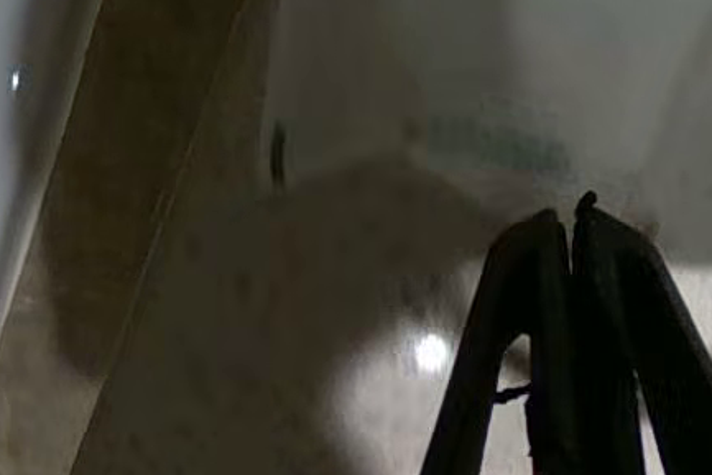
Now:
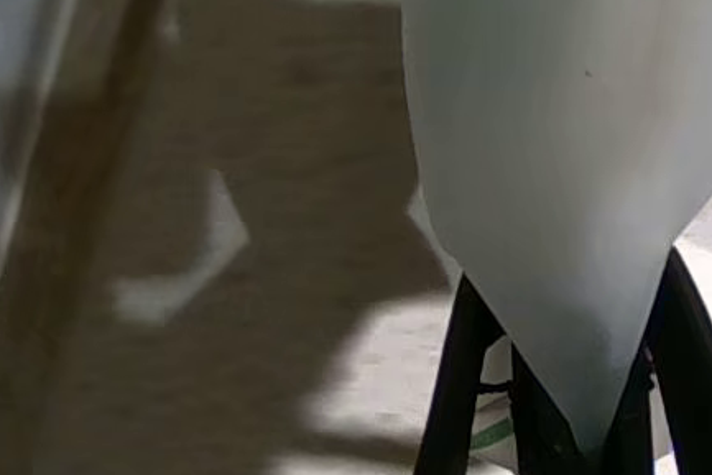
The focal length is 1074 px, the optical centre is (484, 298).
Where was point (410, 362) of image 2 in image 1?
hidden
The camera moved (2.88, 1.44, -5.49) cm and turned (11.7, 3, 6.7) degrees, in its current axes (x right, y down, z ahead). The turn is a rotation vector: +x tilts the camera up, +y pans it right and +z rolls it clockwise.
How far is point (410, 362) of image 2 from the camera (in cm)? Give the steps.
Match in image 1: hidden, so can't triangulate
Depth ≈ 23.1 cm
